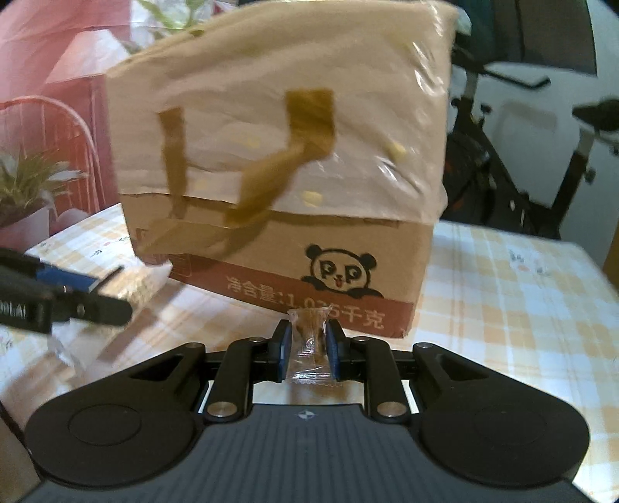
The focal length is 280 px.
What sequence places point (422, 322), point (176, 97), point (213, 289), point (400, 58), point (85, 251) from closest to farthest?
point (400, 58) < point (176, 97) < point (422, 322) < point (213, 289) < point (85, 251)

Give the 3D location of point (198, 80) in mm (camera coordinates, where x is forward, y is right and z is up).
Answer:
(156, -71, 116)

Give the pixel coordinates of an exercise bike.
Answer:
[474,171]

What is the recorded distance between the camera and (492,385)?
5.7cm

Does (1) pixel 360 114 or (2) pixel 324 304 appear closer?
(1) pixel 360 114

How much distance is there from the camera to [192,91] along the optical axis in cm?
16.1

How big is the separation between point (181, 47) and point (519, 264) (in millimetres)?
391

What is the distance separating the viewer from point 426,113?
119 millimetres

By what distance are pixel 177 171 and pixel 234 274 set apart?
92 millimetres

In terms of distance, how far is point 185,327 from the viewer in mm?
207

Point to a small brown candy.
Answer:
[309, 341]

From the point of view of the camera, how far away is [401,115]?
0.125m

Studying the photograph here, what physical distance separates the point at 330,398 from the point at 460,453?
4.80 inches

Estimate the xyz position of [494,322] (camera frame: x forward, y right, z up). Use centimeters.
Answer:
(19.5, 15.4, -5.5)

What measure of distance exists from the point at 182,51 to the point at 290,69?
86mm

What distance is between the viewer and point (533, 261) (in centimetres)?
27.6

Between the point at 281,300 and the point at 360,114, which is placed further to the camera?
the point at 281,300

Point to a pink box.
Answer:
(58, 96)

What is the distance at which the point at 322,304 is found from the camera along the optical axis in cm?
19.9

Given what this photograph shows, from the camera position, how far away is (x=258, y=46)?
0.131m
